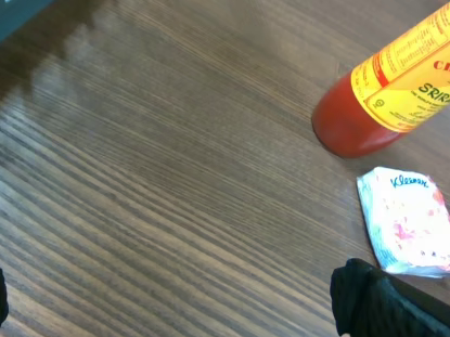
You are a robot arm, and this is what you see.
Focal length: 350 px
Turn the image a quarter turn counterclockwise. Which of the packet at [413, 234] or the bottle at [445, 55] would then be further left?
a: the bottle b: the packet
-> a: the bottle
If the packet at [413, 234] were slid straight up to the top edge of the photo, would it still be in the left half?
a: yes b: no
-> b: no
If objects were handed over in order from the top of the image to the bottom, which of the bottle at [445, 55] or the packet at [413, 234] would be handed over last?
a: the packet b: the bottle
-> a: the packet
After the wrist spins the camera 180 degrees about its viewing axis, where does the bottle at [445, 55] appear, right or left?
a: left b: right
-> a: left
